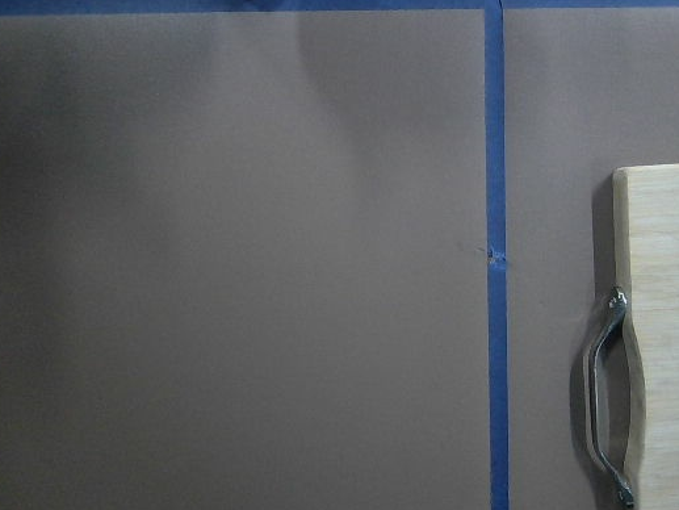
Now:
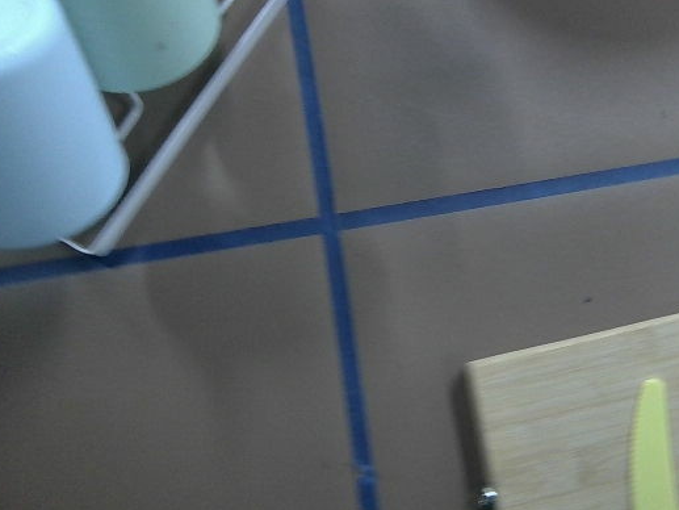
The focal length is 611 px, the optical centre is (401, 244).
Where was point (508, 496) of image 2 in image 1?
[642, 300]
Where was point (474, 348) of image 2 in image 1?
[626, 157]
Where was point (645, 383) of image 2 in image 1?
out of view
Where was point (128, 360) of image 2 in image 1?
[271, 111]
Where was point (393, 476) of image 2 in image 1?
[524, 268]
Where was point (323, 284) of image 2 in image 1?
[480, 64]
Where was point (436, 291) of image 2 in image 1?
[597, 89]
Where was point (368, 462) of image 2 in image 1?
[503, 250]
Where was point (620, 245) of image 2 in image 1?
out of view
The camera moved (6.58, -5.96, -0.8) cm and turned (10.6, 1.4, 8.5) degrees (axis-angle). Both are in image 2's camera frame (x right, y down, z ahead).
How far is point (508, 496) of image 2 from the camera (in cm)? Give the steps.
Same point in image 1: (642, 300)
Lens distortion: small
Corrected for the turn = (642, 300) rotated by (-10.6, -1.4, -8.5) degrees = (646, 379)
Shift in x = 646 - 508 = 138 px
Pixels from centre = 646 - 401 = 245 px
Depth = (focal length × move right - pixels from centre × move ahead) / shift = (611 × 6.58 - 245 × (-0.8)) / 138 = (4020.38 - (-196)) / 138 = 4216.38 / 138 = 30.6 cm
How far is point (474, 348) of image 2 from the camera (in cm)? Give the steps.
Same point in image 1: (626, 157)
Lens distortion: small
Corrected for the turn = (626, 157) rotated by (-10.6, -1.4, -8.5) degrees = (600, 240)
Shift in x = 600 - 474 = 126 px
Pixels from centre = 600 - 401 = 199 px
Depth = (focal length × move right - pixels from centre × move ahead) / shift = (611 × 6.58 - 199 × (-0.8)) / 126 = (4020.38 - (-159.2)) / 126 = 4179.58 / 126 = 33.2 cm
